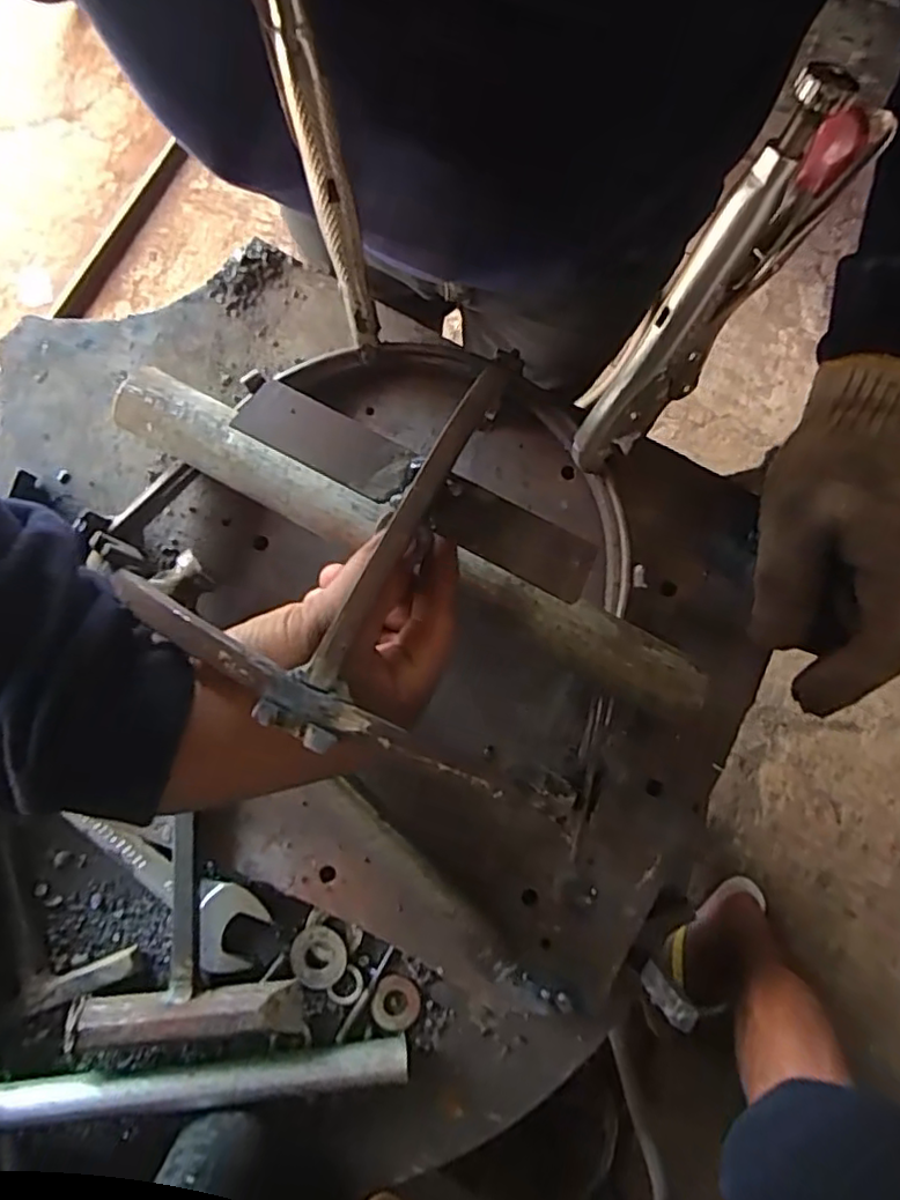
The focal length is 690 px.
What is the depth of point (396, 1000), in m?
0.33
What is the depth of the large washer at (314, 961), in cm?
33.1
